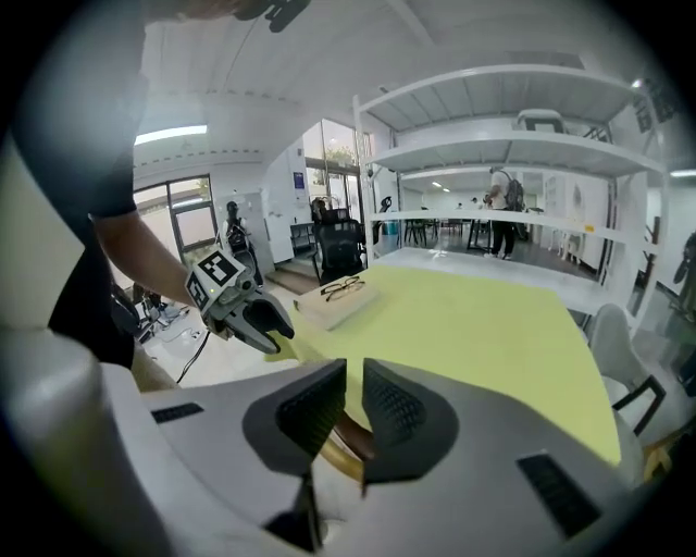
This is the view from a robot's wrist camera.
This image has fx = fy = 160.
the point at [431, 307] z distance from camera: 0.440 m
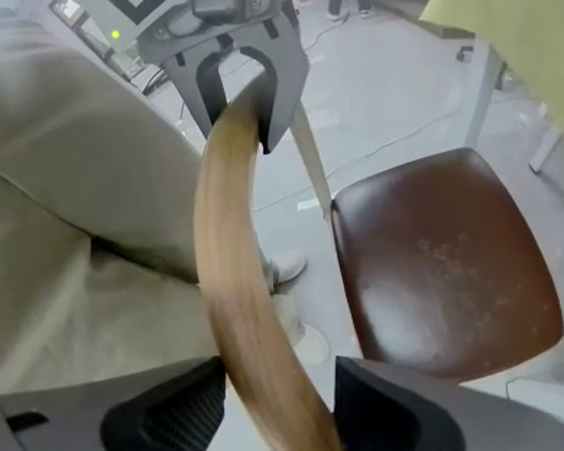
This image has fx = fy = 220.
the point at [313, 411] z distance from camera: 0.071 m
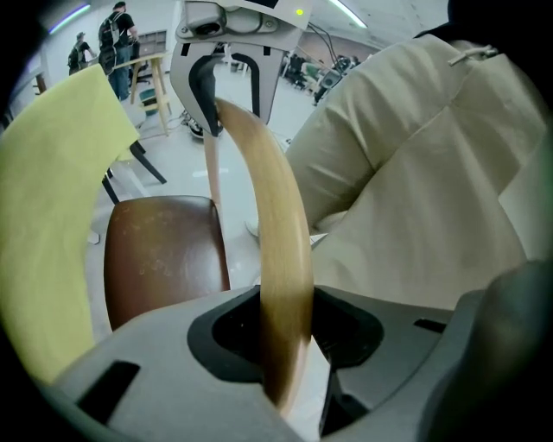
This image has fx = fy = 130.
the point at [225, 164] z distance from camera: 0.984 m
